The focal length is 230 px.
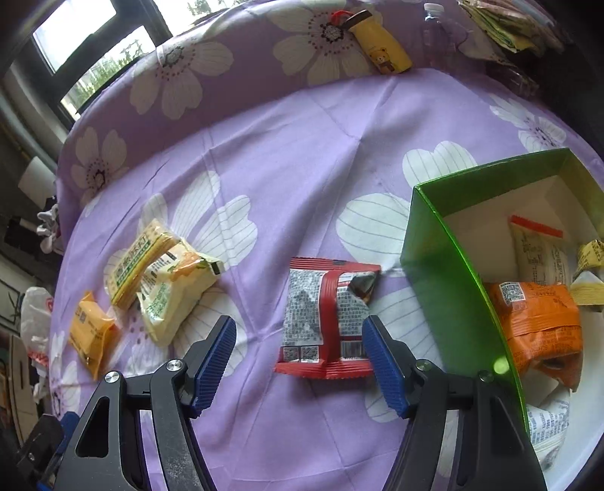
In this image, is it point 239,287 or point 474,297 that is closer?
point 474,297

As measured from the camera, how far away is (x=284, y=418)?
0.123 meters

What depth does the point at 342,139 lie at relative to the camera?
0.712 feet

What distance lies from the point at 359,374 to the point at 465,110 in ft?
1.118

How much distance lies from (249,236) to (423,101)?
286 mm

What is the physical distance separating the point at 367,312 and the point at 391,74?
0.393 metres

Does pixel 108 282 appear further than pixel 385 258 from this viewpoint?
Yes

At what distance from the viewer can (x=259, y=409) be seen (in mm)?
129

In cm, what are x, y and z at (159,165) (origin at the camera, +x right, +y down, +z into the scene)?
(-23.3, -15.3, 31.0)

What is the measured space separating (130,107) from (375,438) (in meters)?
0.598

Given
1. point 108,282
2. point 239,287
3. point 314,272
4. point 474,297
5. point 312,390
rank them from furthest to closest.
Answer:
point 108,282, point 239,287, point 314,272, point 312,390, point 474,297

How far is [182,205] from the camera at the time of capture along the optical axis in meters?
0.241

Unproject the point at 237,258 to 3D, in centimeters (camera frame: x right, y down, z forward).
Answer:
(-5.2, 0.0, 18.7)

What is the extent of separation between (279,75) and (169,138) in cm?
23.5

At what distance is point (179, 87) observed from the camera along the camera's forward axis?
30.3 centimetres

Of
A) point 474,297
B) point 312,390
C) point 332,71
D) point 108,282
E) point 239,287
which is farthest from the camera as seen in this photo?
point 332,71

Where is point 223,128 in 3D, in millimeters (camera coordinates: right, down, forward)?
(-118, -198, 304)

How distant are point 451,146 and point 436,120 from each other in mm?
52

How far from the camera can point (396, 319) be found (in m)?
0.136

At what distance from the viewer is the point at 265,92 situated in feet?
1.096

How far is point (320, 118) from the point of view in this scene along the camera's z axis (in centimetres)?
25.1

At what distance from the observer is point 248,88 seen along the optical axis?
0.328 metres
